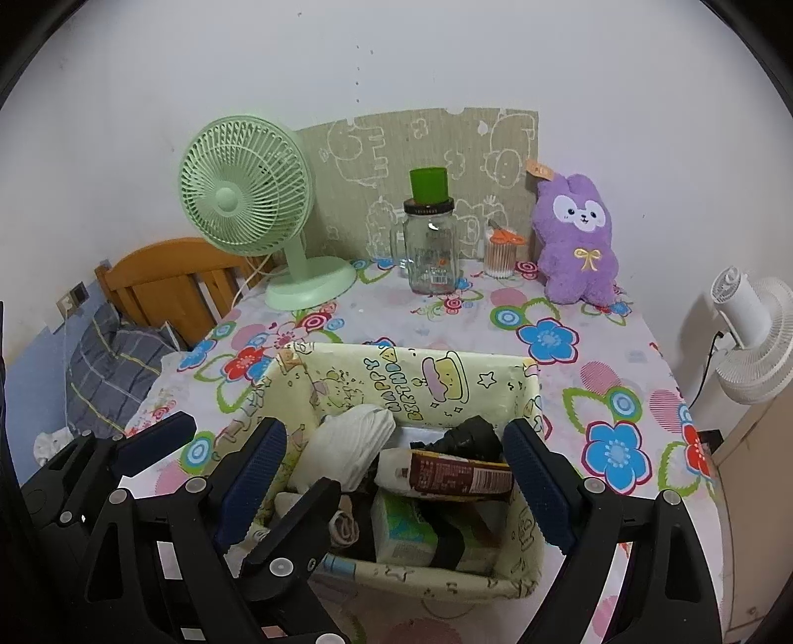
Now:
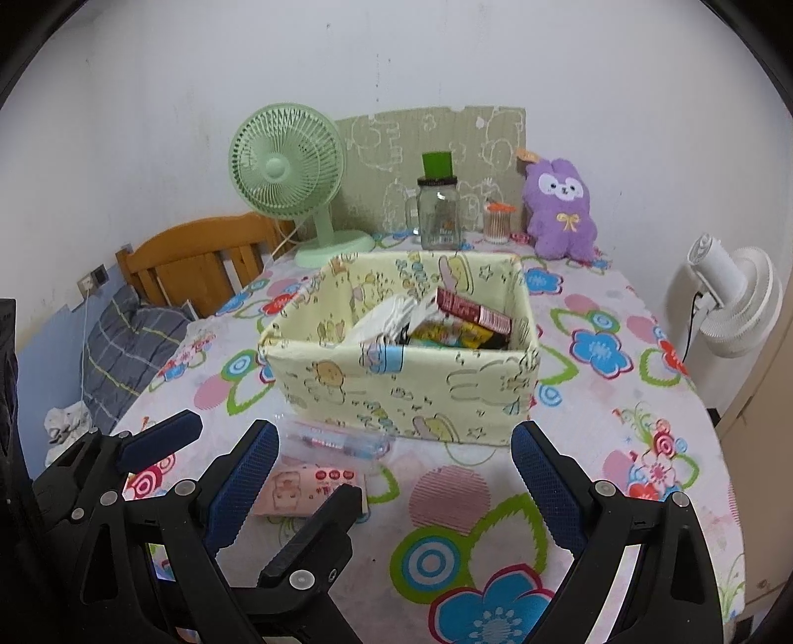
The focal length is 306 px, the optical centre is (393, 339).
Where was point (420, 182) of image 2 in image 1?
[407, 208]
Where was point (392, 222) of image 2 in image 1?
[377, 245]
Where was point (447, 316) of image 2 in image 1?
[424, 494]
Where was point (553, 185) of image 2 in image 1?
[571, 210]
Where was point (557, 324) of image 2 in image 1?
[570, 415]
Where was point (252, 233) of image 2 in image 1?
[223, 257]
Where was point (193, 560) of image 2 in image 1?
on the gripper
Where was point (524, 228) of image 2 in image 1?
[533, 258]
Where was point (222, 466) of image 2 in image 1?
on the gripper
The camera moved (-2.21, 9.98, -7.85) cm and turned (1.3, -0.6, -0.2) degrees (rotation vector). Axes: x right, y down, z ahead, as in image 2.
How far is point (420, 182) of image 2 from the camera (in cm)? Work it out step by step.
Same point in image 1: (407, 208)
Lens distortion: too large to triangulate
Depth ≈ 47.8 cm
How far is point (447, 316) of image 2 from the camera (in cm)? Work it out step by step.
Same point in image 1: (424, 494)
Lens distortion: too large to triangulate
Depth ≈ 21.9 cm
